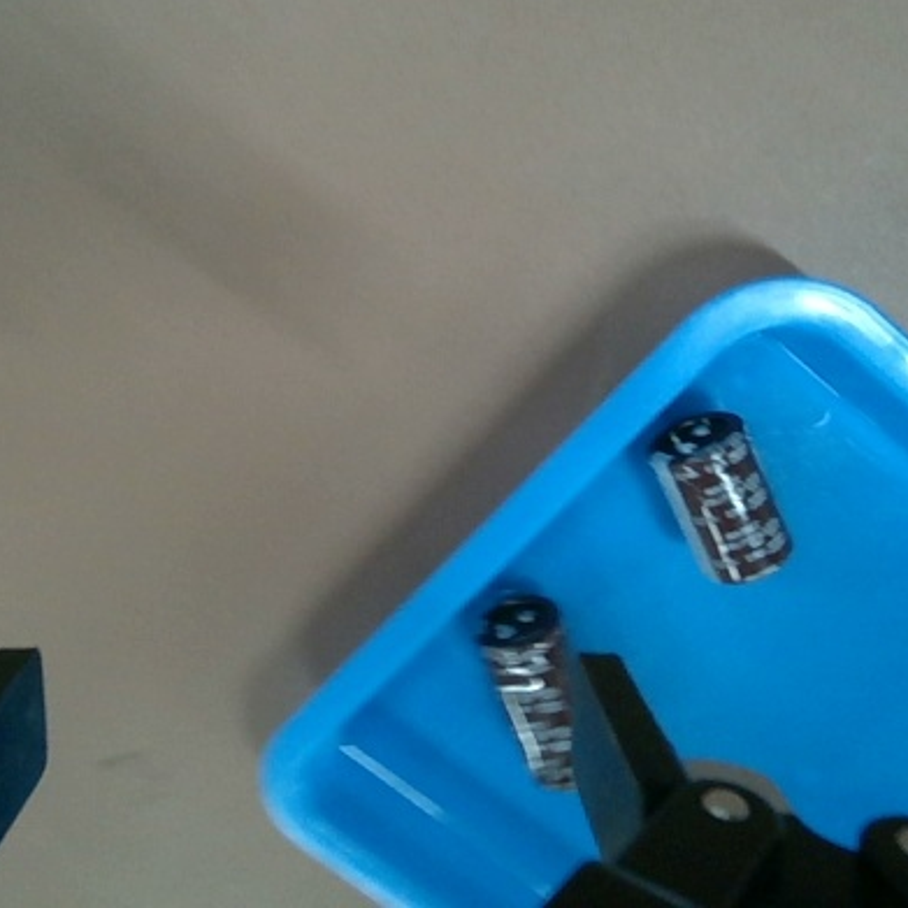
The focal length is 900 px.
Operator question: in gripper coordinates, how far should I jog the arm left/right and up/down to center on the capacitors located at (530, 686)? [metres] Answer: Right by 0.065 metres, then down by 0.057 metres
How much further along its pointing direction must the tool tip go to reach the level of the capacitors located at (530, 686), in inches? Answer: 5.0 inches
